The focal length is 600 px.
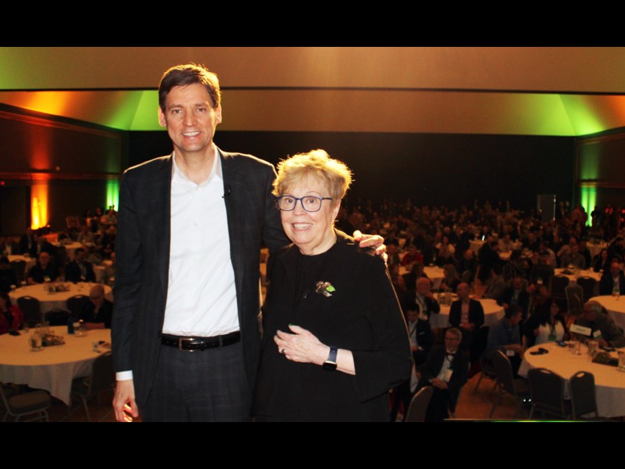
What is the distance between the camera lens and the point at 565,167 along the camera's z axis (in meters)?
23.4

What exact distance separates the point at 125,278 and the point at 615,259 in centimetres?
936

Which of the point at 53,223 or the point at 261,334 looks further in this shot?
the point at 53,223

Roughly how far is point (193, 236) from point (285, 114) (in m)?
20.6

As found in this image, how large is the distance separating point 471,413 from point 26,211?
15.4 m

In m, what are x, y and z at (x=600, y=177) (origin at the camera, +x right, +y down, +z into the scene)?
(10.26, -2.02, 21.15)

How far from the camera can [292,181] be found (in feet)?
5.72

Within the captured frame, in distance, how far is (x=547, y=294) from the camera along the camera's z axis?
24.2 ft

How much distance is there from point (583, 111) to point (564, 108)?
134 cm

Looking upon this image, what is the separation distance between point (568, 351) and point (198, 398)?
17.6 ft

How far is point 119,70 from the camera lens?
30.7 ft

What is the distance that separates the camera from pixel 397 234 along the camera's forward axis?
15896mm

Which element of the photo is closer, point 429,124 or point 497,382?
point 497,382

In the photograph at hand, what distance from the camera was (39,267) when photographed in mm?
9795

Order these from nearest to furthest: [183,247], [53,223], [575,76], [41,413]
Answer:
[183,247]
[41,413]
[575,76]
[53,223]

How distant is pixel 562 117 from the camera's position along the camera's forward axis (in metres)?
22.7

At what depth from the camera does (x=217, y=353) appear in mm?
1917

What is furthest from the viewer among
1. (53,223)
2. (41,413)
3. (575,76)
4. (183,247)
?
(53,223)

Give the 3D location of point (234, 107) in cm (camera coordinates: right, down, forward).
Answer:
(-288, -471, 2216)

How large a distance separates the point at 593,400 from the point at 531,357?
884mm

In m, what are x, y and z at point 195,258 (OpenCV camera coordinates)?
(-0.38, 0.08, 1.92)

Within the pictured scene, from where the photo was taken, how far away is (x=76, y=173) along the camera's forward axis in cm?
2025

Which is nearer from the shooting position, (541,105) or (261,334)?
(261,334)
